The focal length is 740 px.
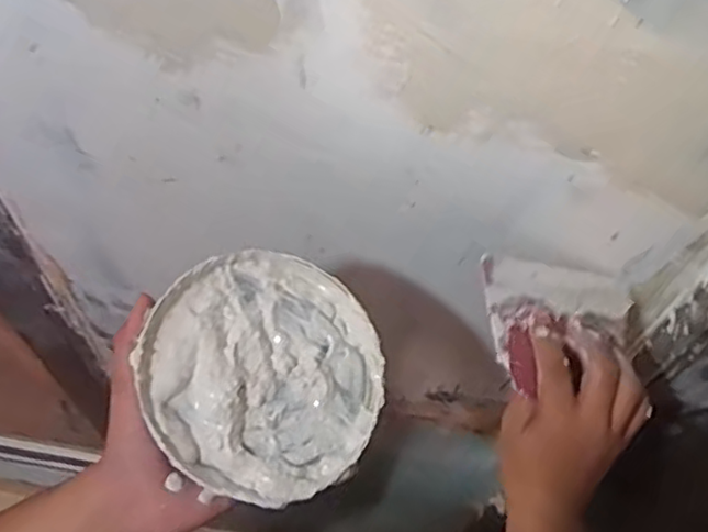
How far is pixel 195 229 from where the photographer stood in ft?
2.025

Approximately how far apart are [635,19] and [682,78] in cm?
4.8

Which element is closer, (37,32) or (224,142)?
(37,32)

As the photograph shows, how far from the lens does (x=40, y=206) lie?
2.108ft

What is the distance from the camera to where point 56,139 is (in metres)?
0.546

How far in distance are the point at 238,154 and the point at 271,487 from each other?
0.228 meters

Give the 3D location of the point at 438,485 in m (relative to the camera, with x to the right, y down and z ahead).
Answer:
(0.174, 0.451, 1.524)

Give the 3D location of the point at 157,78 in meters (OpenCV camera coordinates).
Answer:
(-0.125, -0.119, 0.472)

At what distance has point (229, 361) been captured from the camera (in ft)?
1.493

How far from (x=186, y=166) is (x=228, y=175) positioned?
0.108 ft

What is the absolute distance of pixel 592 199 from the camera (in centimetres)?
50.0

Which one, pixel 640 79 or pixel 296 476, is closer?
pixel 640 79

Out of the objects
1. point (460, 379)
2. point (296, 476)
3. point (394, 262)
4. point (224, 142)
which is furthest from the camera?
point (460, 379)

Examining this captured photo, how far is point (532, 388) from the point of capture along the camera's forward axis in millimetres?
524

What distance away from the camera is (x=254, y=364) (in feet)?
1.513

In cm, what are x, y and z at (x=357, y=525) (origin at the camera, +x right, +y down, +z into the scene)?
(0.7, 56.3, 160.5)

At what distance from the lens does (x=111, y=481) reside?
0.431 metres

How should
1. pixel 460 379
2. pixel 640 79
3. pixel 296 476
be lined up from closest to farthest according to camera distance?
pixel 640 79 < pixel 296 476 < pixel 460 379

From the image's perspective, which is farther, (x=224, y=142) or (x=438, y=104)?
(x=224, y=142)

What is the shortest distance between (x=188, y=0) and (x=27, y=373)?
1.844m

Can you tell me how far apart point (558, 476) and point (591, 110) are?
249mm

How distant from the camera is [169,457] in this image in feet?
1.403

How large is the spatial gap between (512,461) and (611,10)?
313 millimetres
